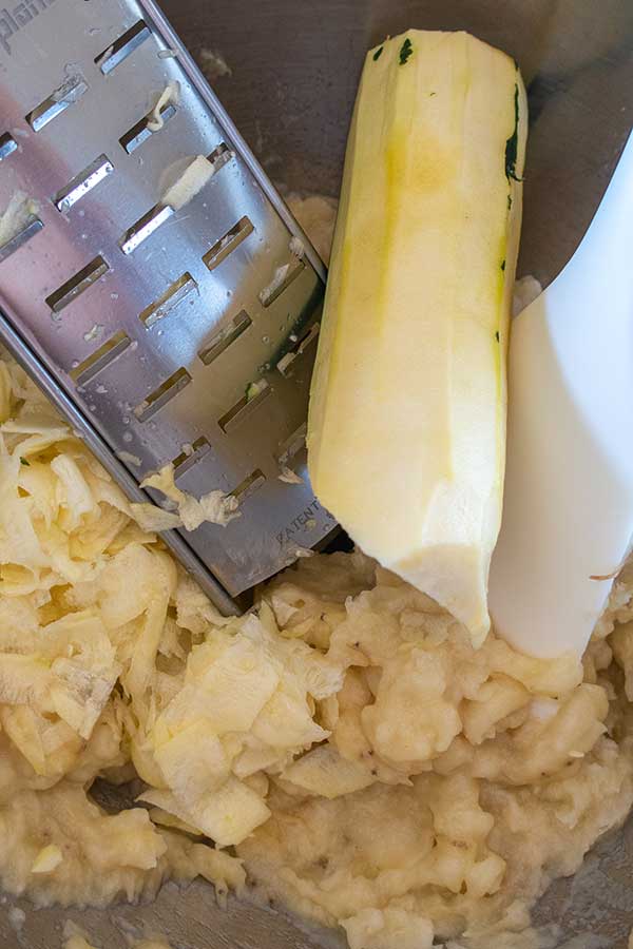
Is it the case that the point at (x=509, y=593) is closer to the camera than the point at (x=147, y=16)? (Y/N)

N

What depth would a depth sensor at the camera report for the yellow vegetable?

The scene depth at the yellow vegetable is 41.7cm.

What is the direct line distance between the yellow vegetable at pixel (x=422, y=316) and the point at (x=30, y=324)?

distance from the yellow vegetable at pixel (x=422, y=316) to the point at (x=30, y=324) is roughly 10.2cm

For this image, determine the depth of the point at (x=310, y=691).

The distance between the camera and the point at (x=310, y=691) comes out to 48.4cm.

The point at (x=509, y=593) from the point at (x=310, y=691), distance?

The point at (x=509, y=593) and the point at (x=310, y=691) are 6.7cm apart.

How far is the point at (x=30, y=324) from me, looking through this camera?

From the lens, the point at (x=30, y=324) is about 41.5cm away.

